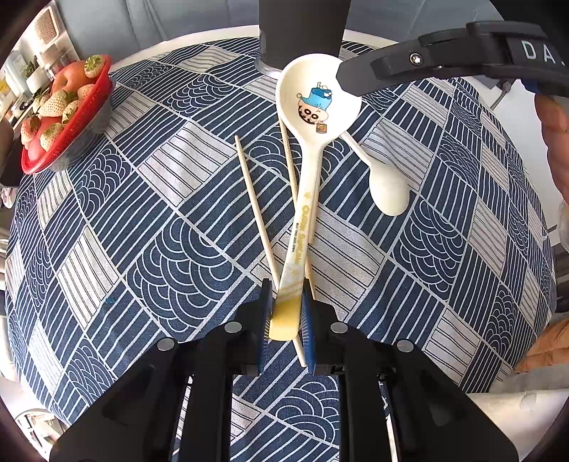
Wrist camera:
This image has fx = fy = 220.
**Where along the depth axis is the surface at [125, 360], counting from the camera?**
The camera depth at the surface at [125, 360] is 12 cm.

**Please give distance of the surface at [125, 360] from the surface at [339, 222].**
The real-world distance between the surface at [125, 360] and the surface at [339, 222] is approximately 20 cm.

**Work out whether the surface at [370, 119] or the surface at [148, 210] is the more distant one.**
In this photo, of the surface at [370, 119] and the surface at [148, 210], the more distant one is the surface at [370, 119].

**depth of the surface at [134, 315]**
Measured from the camera, the surface at [134, 315] is 13 cm away.

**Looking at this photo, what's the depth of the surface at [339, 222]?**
Along the camera's viewing axis, the surface at [339, 222] is 16 cm out.

